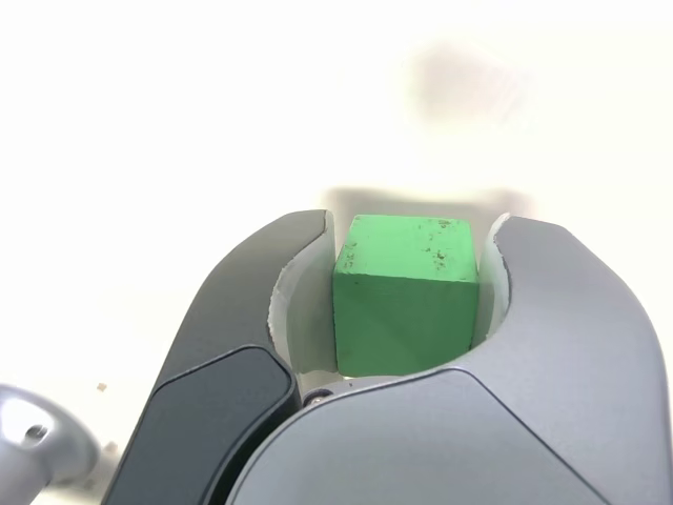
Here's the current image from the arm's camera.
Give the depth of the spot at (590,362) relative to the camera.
6.1 centimetres
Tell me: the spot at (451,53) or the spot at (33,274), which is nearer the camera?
the spot at (451,53)
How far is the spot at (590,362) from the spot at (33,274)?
26.3 centimetres
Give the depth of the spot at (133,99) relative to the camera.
16.5 centimetres
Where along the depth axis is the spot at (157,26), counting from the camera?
14.9 centimetres
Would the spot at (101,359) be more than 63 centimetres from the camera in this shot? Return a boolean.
false
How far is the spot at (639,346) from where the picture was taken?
6.3 centimetres
